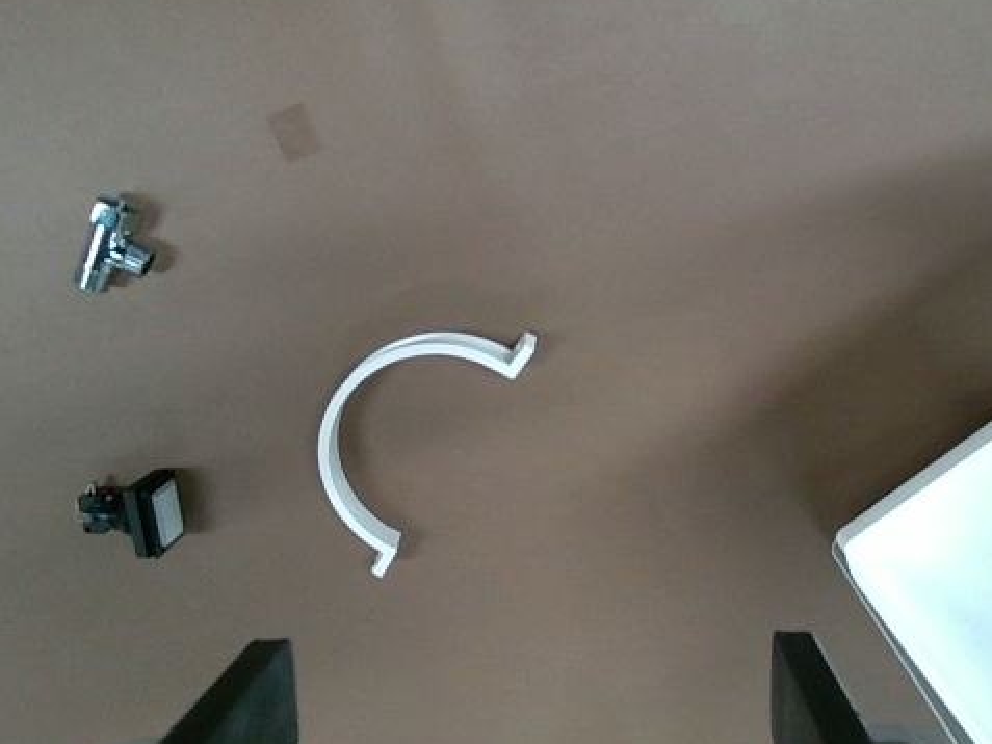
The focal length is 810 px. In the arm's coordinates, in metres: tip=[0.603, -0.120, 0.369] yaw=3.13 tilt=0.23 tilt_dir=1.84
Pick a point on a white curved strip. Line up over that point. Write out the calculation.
White curved strip: at (331, 441)
Going straight down, the gripper lands at: (533, 268)
Error right in the image ~ -0.136 m
Error up in the image ~ -0.108 m
Image right, in the arm's axes = (cos(yaw), sin(yaw)) = (cos(3.13), sin(3.13)) = (-1.000, 0.012)
Image up, in the arm's axes = (-sin(yaw), cos(yaw)) = (-0.012, -1.000)
Move = error right * image right + error up * image up = -0.136 * (-1.000, 0.012) + (-0.108) * (-0.012, -1.000) = (0.137, 0.106) m
Goal = tip + move = (0.603, -0.120) + (0.137, 0.106) = (0.740, -0.014) m
Length of the move = sqrt(0.137**2 + 0.106**2) = 0.173 m
Lined up before moving (within 0.02 m)? 0.173 >= 0.02, so no
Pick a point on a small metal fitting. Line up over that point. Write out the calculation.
Small metal fitting: at (115, 244)
Going straight down, the gripper lands at: (533, 268)
Error right in the image ~ -0.250 m
Error up in the image ~ 0.025 m
Image right, in the arm's axes = (cos(yaw), sin(yaw)) = (cos(3.13), sin(3.13)) = (-1.000, 0.012)
Image up, in the arm's axes = (-sin(yaw), cos(yaw)) = (-0.012, -1.000)
Move = error right * image right + error up * image up = -0.250 * (-1.000, 0.012) + 0.025 * (-0.012, -1.000) = (0.250, -0.028) m
Goal = tip + move = (0.603, -0.120) + (0.250, -0.028) = (0.853, -0.148) m
Length of the move = sqrt(0.250**2 + (-0.028)**2) = 0.252 m
Lined up before moving (within 0.02 m)? 0.252 >= 0.02, so no
